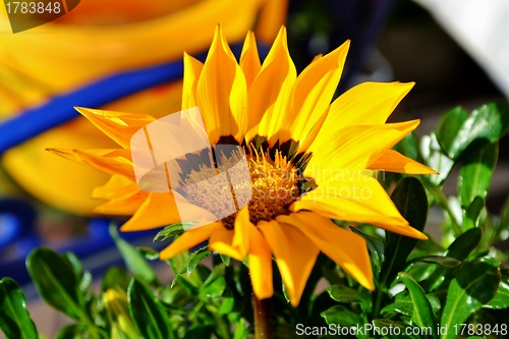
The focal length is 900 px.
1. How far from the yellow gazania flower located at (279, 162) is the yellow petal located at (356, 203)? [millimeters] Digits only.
32
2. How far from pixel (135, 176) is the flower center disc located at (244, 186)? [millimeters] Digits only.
24
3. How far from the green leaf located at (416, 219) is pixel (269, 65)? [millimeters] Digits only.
54
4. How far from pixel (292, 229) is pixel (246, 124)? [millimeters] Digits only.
33
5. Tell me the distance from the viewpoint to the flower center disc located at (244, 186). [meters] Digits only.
0.187
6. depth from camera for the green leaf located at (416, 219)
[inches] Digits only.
8.4
